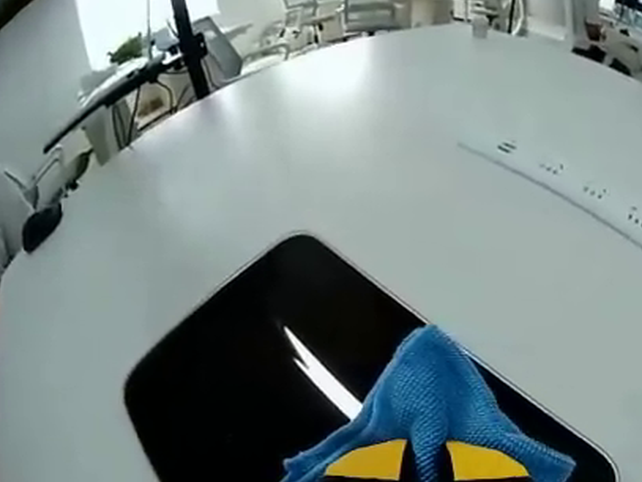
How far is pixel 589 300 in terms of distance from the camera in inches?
5.51

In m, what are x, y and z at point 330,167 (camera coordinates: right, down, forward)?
(0.006, -0.061, 0.274)

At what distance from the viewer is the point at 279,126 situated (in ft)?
1.175

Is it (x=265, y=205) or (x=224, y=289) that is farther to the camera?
(x=265, y=205)

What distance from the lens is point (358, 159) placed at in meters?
0.274

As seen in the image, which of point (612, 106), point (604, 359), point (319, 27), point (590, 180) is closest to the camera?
point (604, 359)

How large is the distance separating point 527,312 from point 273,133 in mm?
301

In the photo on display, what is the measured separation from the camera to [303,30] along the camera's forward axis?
354.8 centimetres

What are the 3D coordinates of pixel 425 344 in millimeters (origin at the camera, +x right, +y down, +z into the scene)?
(41, 41, 123)

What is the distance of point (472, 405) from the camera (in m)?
0.101

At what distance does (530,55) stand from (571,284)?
1.864 feet

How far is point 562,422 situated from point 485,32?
797mm

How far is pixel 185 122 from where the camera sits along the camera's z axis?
0.472 meters

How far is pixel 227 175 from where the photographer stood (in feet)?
1.005

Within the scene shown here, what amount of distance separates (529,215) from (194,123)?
1.467 ft

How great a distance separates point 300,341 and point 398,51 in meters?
0.559

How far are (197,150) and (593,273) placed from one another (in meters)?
0.403

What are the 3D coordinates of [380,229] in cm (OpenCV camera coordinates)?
(3.8, -0.8, 21.1)

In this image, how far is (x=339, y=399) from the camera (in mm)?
137

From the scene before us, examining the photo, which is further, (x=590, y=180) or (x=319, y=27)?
(x=319, y=27)

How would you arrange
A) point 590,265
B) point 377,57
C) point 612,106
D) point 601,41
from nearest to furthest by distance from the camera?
point 590,265 < point 612,106 < point 377,57 < point 601,41

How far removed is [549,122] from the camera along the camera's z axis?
28.2cm
